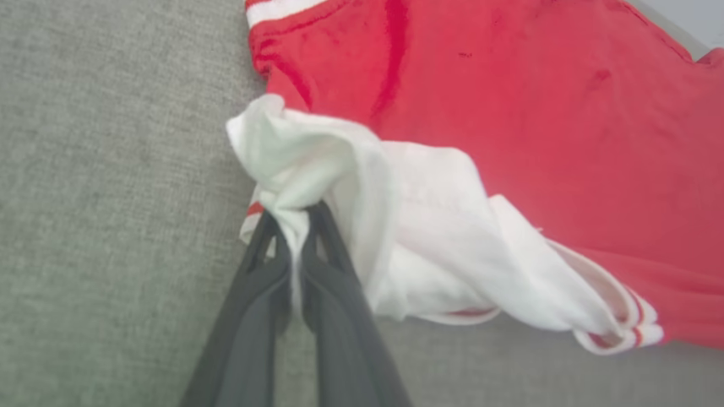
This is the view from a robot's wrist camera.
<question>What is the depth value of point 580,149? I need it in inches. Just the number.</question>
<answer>8.8</answer>
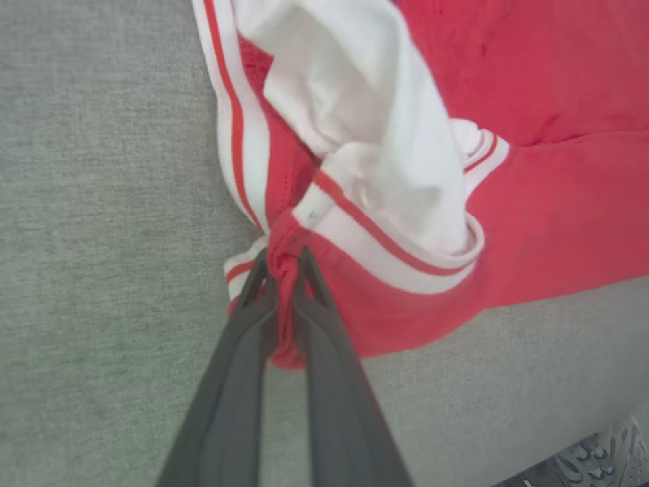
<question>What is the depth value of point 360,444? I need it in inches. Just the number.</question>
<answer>2.2</answer>
